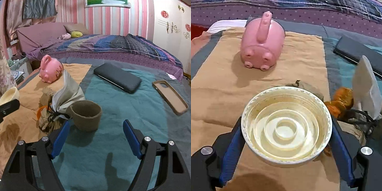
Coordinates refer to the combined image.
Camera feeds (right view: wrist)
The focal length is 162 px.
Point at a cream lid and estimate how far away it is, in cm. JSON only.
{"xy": [287, 126], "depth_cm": 10.7}
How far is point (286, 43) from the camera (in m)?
0.341
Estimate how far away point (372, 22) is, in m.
0.790
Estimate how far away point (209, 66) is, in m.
0.265
